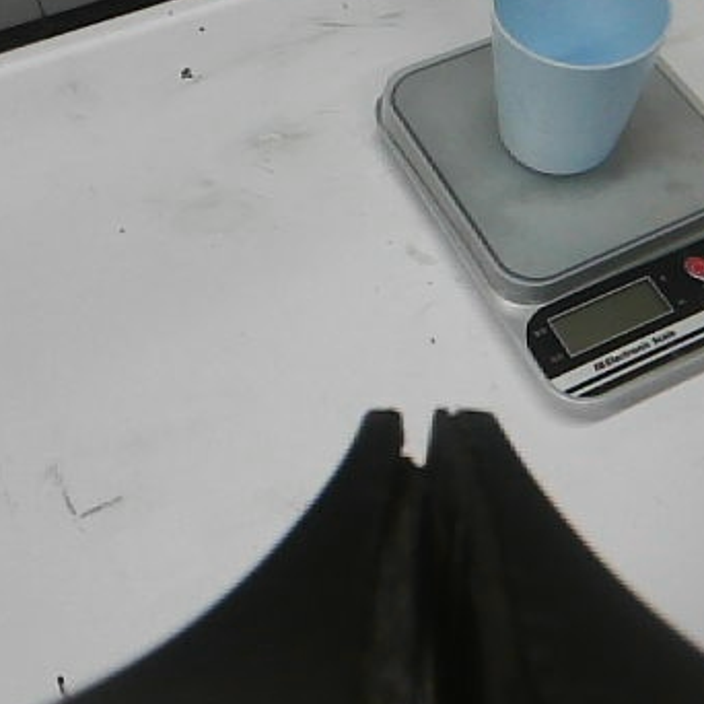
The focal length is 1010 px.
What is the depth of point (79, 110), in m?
0.537
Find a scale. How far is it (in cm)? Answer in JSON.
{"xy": [632, 272], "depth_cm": 45.7}
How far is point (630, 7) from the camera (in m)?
0.442
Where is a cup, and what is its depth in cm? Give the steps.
Position in the image: (583, 15)
Endpoints: (495, 59), (651, 59)
Apparent span = 651 - 495 = 156 px
Real span ~ 6.4 cm
Depth = focal length * real span / apparent span = 1010 * 6.4 / 156 = 41.4 cm
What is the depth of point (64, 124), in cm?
53.1
